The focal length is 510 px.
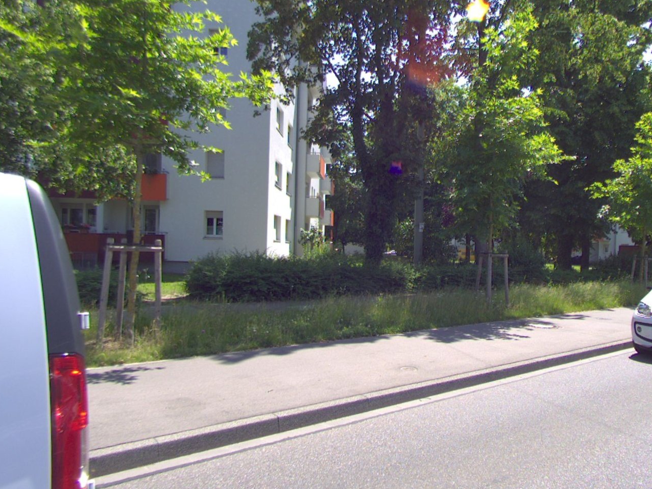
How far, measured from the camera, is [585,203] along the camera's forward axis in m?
22.2

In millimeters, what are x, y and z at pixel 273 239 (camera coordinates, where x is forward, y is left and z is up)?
(24785, 2511, 218)

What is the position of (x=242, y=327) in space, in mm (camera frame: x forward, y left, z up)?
(7512, 1217, -1168)

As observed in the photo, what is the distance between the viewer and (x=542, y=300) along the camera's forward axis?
11.6 metres

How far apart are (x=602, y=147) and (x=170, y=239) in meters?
19.7

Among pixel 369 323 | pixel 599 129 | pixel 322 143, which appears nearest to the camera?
pixel 369 323

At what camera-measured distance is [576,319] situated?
34.0 ft

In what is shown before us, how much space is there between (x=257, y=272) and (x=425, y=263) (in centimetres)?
678

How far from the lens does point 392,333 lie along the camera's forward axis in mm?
8206

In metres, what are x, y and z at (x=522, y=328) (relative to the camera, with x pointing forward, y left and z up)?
(9.04, -3.60, -1.48)

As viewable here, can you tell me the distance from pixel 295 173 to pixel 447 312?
23229 mm

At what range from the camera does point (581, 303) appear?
12254 millimetres

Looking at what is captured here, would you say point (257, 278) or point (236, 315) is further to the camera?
point (257, 278)

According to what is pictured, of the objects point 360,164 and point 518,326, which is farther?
point 360,164

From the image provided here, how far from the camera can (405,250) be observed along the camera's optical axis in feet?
61.1

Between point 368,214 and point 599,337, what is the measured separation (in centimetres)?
765

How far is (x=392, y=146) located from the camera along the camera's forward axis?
44.7ft

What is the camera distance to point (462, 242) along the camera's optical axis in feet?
61.2

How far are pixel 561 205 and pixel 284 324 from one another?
720 inches

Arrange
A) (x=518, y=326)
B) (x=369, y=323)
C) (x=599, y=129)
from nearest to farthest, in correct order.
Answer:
(x=369, y=323) → (x=518, y=326) → (x=599, y=129)

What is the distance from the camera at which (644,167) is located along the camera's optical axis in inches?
587

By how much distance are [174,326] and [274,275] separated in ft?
18.7

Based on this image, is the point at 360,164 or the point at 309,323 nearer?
the point at 309,323
